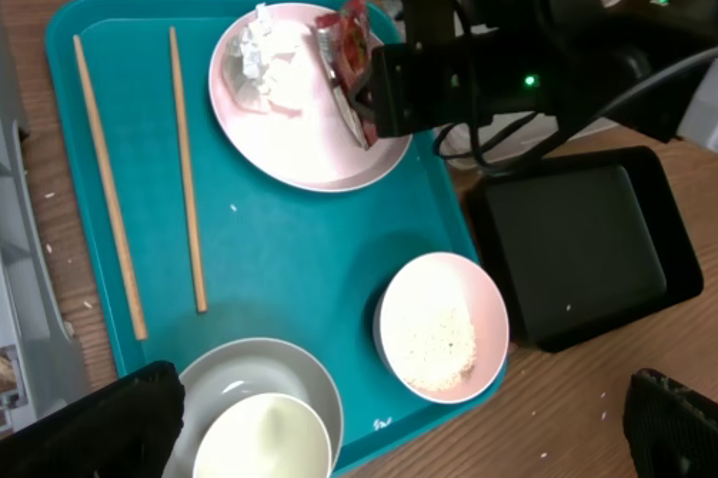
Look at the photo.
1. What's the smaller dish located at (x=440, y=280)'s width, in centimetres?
12.1 centimetres
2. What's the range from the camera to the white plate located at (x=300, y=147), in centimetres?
41.0 centimetres
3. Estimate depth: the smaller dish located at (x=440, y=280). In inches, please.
16.5 inches
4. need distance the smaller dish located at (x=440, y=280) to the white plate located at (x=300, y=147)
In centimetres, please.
17.1 centimetres
